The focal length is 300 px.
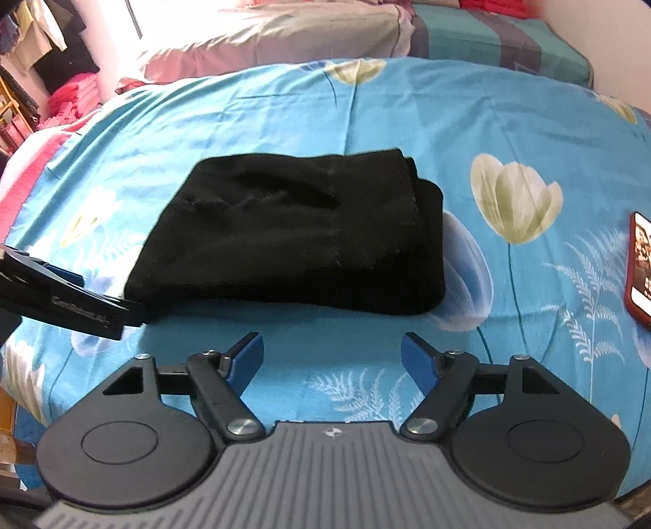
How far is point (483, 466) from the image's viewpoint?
1.62 inches

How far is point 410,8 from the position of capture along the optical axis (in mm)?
788

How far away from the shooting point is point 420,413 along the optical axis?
0.06 metres

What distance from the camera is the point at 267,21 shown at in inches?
31.41

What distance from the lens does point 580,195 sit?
0.881 ft

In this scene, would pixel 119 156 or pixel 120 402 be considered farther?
pixel 119 156

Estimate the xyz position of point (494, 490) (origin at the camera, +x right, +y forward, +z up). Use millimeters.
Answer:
(27, 35, -38)

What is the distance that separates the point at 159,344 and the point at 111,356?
6.1 cm

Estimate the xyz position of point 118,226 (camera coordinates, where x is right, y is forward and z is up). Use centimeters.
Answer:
(-28.8, 33.5, 4.9)

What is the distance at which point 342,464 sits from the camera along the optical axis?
4.7cm

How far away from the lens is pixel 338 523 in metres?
0.03

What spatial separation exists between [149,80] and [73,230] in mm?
862

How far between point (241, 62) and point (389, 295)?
0.99m

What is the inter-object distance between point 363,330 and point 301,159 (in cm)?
16.2

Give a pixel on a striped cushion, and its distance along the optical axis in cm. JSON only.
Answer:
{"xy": [496, 41], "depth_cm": 68.5}

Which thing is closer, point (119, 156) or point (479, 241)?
point (479, 241)

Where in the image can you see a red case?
(640,265)

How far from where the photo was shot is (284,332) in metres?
0.23
